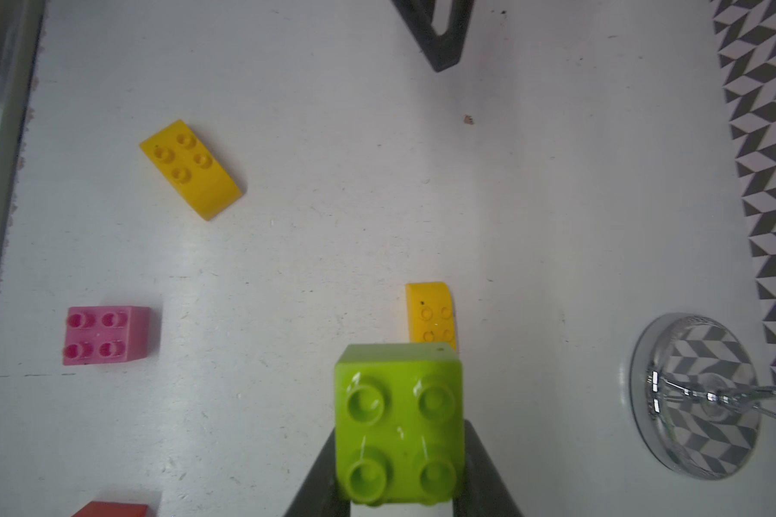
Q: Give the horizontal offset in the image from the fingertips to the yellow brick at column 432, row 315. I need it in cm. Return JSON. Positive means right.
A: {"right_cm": 3.8}
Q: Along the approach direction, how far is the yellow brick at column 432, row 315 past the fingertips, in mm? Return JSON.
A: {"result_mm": 123}
